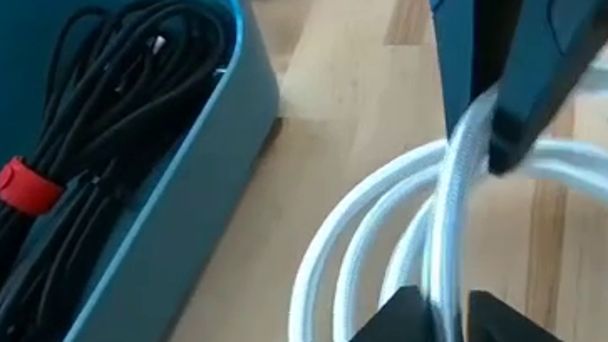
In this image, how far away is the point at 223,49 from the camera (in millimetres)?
234

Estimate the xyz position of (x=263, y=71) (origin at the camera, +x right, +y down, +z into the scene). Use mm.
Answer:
(-15, -39, 223)

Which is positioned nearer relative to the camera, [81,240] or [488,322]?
[488,322]

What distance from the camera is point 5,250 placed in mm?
229

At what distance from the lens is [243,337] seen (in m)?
0.196

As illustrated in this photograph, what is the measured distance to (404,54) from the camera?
0.245 metres

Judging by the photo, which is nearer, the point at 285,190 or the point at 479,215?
the point at 479,215

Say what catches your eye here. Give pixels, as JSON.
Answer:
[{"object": "red tie", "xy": [22, 185]}]

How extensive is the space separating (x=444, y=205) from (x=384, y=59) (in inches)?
6.01

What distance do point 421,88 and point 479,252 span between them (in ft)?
0.266

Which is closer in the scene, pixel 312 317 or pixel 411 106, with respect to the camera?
pixel 312 317

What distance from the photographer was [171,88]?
237 mm

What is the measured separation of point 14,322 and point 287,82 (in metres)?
0.144

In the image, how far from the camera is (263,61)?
8.77 inches

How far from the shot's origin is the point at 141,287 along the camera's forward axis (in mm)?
184

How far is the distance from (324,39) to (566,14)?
180 millimetres

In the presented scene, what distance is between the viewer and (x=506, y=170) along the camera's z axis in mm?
121

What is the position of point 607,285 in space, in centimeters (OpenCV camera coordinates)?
(9.7, 3.6, 15.9)
